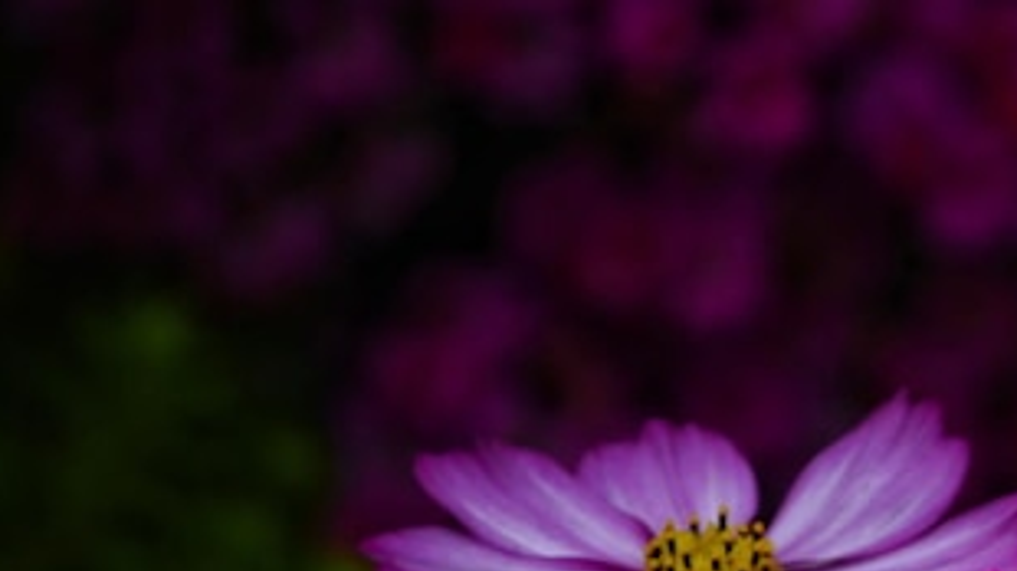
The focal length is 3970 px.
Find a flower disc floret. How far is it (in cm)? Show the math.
Pixel: (713, 562)
Edges: (647, 562), (782, 566)
Apparent size = sqrt((782 - 647)**2 + (566 - 562)**2) = 135 px
Real size ~ 1.5 cm
Distance from the camera = focal length * real size / apparent size = 3970 * 1.5 / 135 = 44.1 cm
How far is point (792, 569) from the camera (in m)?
0.447
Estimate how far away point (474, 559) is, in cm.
42.9
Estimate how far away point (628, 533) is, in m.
0.442
